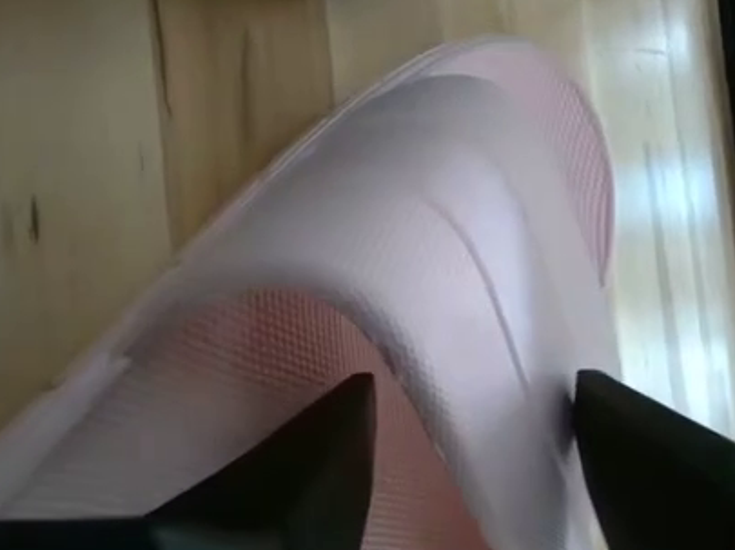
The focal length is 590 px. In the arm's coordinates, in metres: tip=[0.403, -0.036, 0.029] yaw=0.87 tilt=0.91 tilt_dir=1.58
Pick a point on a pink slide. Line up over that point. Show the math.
Pink slide: at (401, 258)
Spot straight below the gripper: (485, 396)
Offset right in the image: about -0.022 m
Offset up in the image: about 0.022 m
Image right, in the arm's axes = (cos(yaw), sin(yaw)) = (cos(0.87), sin(0.87)) = (0.645, 0.764)
Image up, in the arm's axes = (-sin(yaw), cos(yaw)) = (-0.764, 0.645)
Move = offset right * image right + offset up * image up = -0.022 * (0.645, 0.764) + 0.022 * (-0.764, 0.645) = (-0.031, -0.003) m
Target = tip + move = (0.403, -0.036) + (-0.031, -0.003) = (0.372, -0.039) m
Distance to move = sqrt((-0.031)^2 + (-0.003)^2) = 0.031 m
Already lined up (within 0.02 m)? 0.031 >= 0.02, so no
